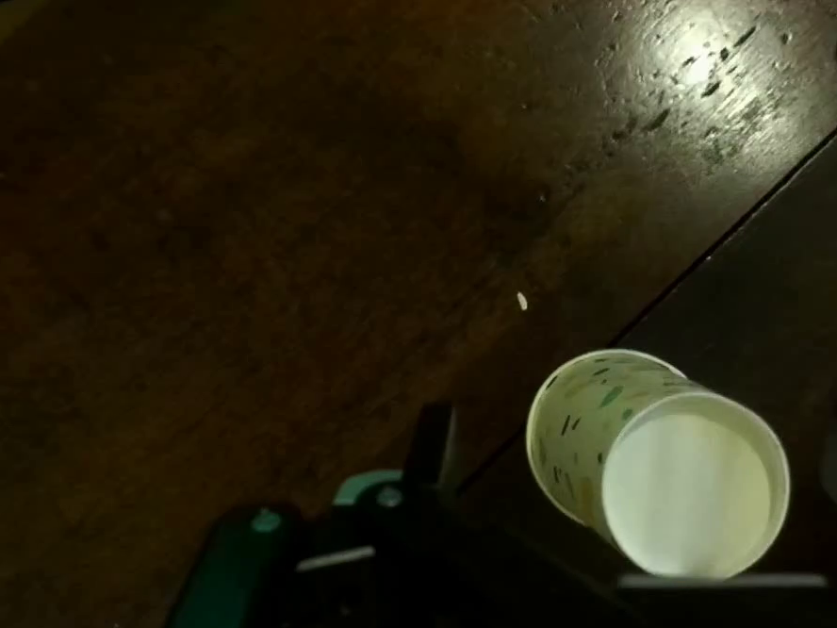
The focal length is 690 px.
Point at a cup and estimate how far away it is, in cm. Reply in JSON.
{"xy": [656, 455], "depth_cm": 21.5}
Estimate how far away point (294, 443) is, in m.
0.32
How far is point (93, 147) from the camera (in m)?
0.34
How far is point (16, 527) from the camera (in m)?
0.32
